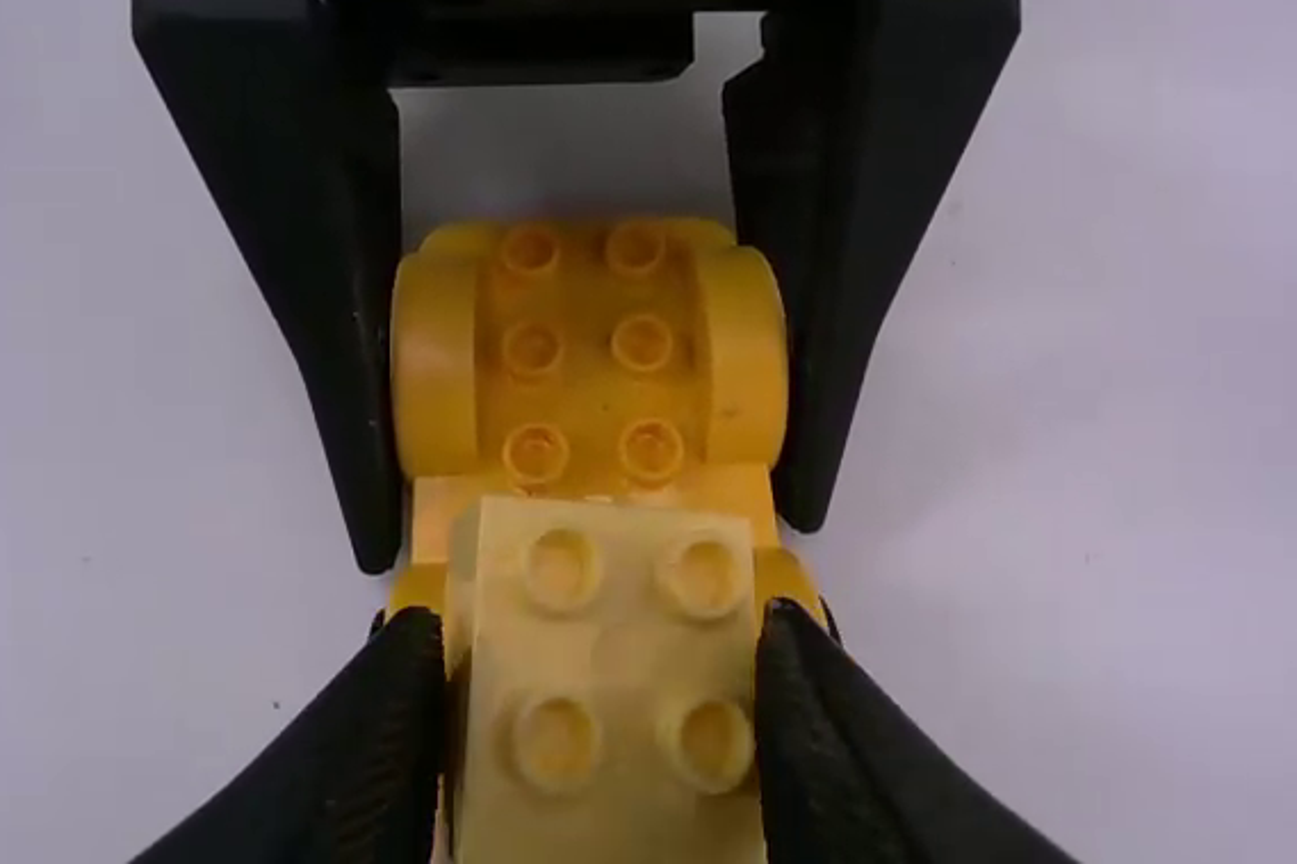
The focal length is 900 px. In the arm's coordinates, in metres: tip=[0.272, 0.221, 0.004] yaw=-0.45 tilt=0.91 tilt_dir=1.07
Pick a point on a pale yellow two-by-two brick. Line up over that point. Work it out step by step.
Pale yellow two-by-two brick: pixel (623, 648)
Spot straight below the gripper: (599, 655)
Gap right in the image: about 0.002 m
Gap up in the image: about 0.001 m
Image right, in the arm's axes = (cos(yaw), sin(yaw)) = (cos(-0.45), sin(-0.45)) = (0.900, -0.435)
Image up, in the arm's axes = (-sin(yaw), cos(yaw)) = (0.435, 0.900)
Move = gap right * image right + gap up * image up = 0.002 * (0.900, -0.435) + 0.001 * (0.435, 0.900) = (0.002, 0.000) m
Goal = tip + move = (0.272, 0.221) + (0.002, 0.000) = (0.274, 0.221) m
Length of the move = sqrt(0.002^2 + 0.000^2) = 0.002 m
Lined up before moving (within 0.02 m)? 0.002 < 0.02, so yes
